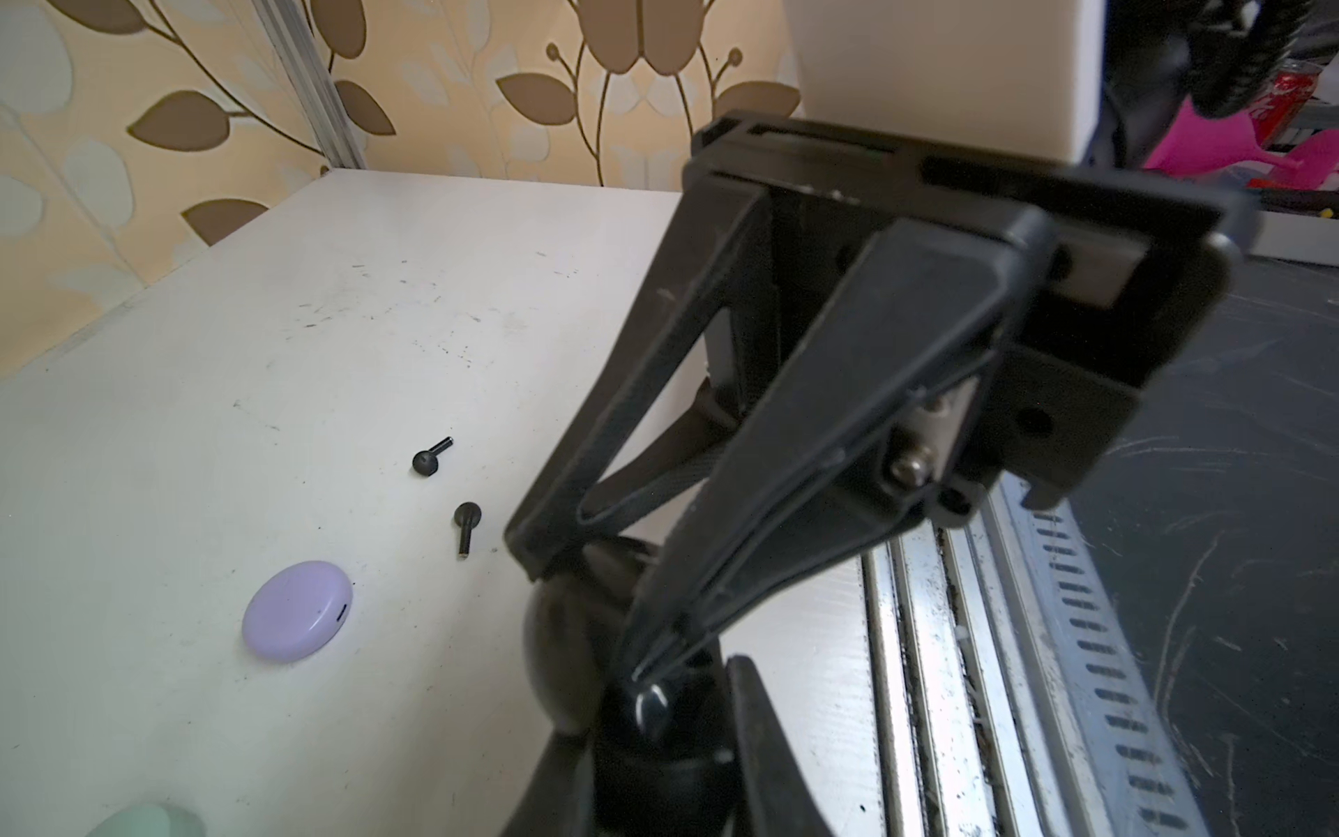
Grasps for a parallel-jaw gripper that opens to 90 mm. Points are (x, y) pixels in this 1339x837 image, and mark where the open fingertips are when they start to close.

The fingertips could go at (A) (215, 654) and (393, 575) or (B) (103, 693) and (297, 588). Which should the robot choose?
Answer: A

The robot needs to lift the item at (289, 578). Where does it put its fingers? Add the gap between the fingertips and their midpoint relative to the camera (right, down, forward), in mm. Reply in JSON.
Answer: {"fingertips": [[247, 681], [361, 557]], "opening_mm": 71, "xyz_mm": [-201, 102, 260]}

